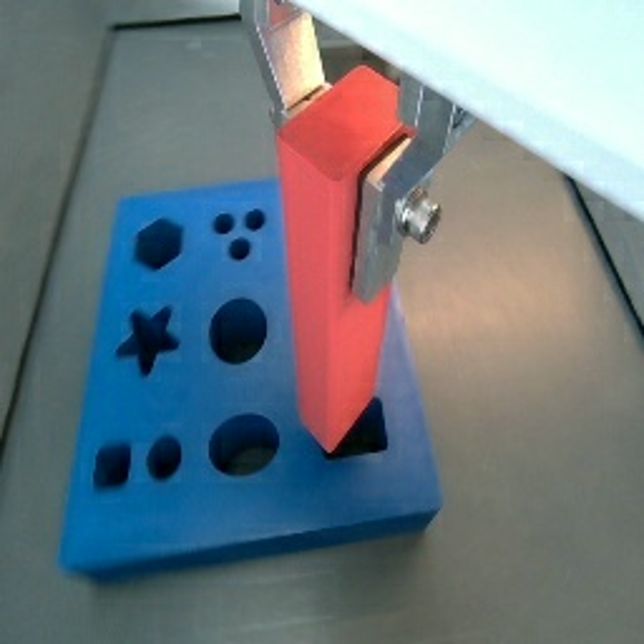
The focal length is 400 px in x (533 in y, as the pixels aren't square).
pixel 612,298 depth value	35.6 centimeters.
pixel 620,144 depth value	6.2 centimeters.
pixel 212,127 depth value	46.1 centimeters.
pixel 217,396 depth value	26.7 centimeters.
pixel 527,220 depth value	39.5 centimeters.
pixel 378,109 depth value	12.8 centimeters.
